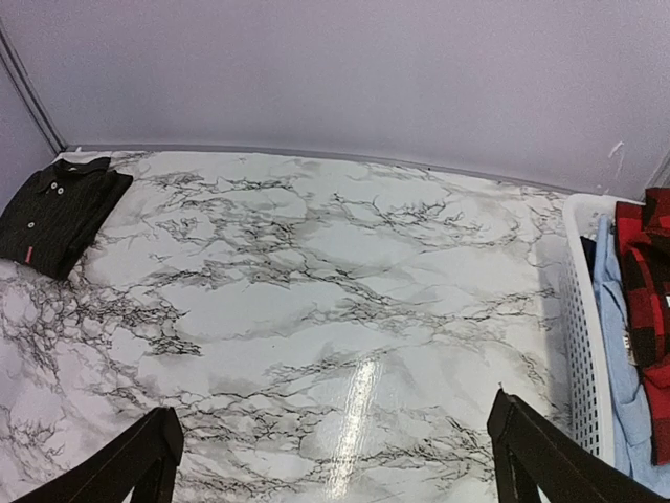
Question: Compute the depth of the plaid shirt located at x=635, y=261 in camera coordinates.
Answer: 261 millimetres

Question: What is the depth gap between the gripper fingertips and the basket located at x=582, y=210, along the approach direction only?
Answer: 235 millimetres

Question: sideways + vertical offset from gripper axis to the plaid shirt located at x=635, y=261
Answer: 301 millimetres right; 37 millimetres down

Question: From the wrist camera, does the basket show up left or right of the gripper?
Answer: right

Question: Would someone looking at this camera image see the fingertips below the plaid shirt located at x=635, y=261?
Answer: yes

